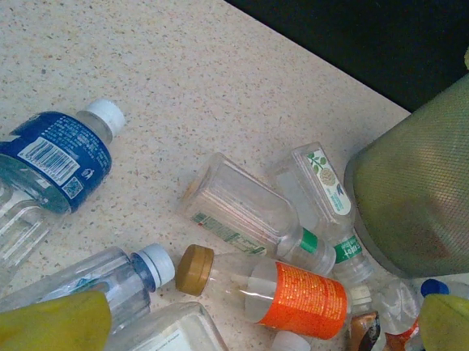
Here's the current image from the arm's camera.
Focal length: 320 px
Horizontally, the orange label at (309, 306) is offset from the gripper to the right.
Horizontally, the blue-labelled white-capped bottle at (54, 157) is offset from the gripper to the left.
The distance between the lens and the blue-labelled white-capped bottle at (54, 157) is eight inches.
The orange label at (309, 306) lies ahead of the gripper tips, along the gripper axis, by five inches.
